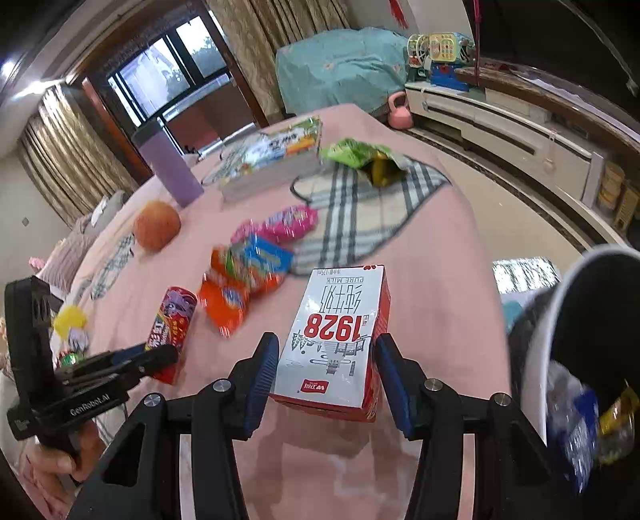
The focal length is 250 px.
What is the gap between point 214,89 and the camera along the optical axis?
2.53 m

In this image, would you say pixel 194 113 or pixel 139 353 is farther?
pixel 194 113

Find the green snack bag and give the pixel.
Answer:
(360, 154)

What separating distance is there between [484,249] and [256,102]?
8.189ft

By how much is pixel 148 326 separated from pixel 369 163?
12.53 inches

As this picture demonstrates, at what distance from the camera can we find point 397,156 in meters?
0.22

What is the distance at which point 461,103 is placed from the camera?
2.676 feet

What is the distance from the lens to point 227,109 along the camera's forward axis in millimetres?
2763

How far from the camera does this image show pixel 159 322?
0.18 m

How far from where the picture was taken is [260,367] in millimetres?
88

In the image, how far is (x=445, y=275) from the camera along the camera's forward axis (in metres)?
0.16

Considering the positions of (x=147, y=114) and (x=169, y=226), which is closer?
(x=169, y=226)

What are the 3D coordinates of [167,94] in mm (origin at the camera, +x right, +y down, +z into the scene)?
(-2297, -2634, 2292)

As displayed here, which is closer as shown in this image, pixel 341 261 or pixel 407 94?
pixel 341 261

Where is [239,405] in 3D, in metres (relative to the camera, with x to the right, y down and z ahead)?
(-0.028, 0.042, 0.068)

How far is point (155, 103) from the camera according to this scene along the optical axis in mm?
2303

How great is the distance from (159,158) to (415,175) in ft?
1.42

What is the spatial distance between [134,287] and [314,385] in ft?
1.27
